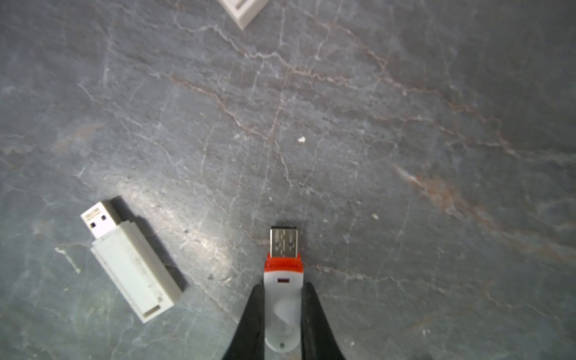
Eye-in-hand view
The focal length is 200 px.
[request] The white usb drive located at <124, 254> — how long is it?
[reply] roughly 2.1 in
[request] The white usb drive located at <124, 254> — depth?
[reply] roughly 3.4 in
